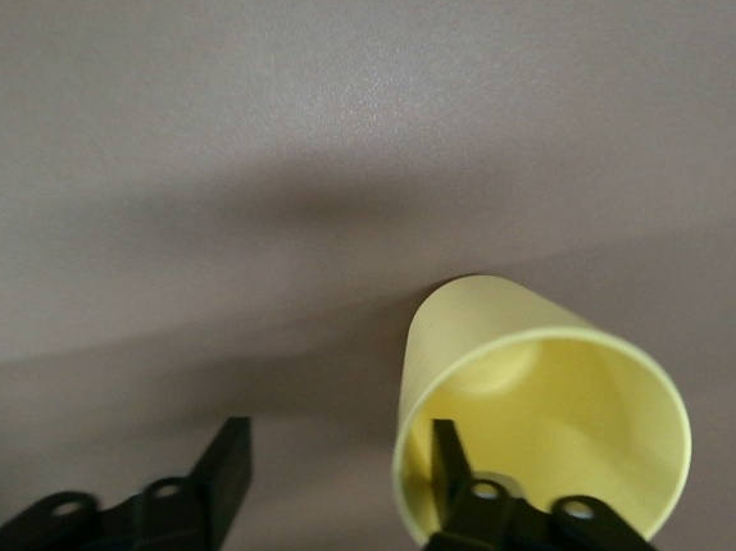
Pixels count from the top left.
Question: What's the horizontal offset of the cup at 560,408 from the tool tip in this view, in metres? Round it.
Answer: right by 0.08m

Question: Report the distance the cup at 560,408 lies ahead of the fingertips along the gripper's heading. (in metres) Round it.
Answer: 0.02m

